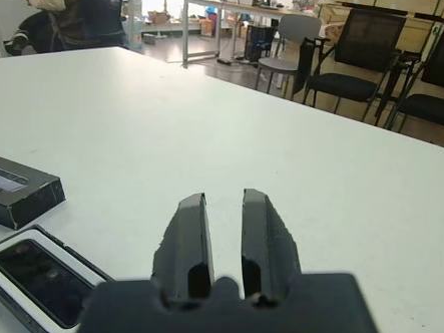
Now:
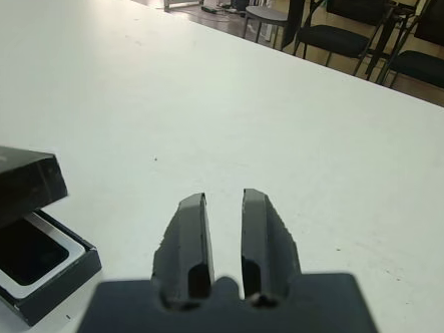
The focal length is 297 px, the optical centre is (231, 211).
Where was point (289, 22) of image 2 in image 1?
[299, 71]
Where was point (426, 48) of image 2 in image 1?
[434, 91]
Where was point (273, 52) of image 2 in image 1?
[281, 101]
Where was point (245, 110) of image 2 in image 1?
[255, 155]
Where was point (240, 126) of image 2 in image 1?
[250, 170]
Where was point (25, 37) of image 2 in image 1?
[57, 92]
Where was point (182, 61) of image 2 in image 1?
[198, 111]
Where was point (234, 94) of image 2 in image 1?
[245, 141]
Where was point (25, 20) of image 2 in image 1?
[58, 76]
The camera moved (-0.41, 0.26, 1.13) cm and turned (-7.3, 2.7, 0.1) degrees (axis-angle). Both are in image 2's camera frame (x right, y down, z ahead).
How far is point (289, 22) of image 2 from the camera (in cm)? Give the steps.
Same point in image 1: (299, 71)
Lens distortion: small
With the camera's turn undone = (299, 71) rotated by (7.3, -2.7, -0.1) degrees = (288, 23)
Parallax in x = 288 − 289 = -1 px, too small to triangulate
Estimated depth ≈ 202.6 cm
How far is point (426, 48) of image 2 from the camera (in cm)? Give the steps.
Same point in image 1: (434, 91)
Lens distortion: small
With the camera's turn undone = (434, 91) rotated by (7.3, -2.7, -0.1) degrees = (425, 49)
Parallax in x = 425 − 426 = -1 px, too small to triangulate
Estimated depth ≈ 195.6 cm
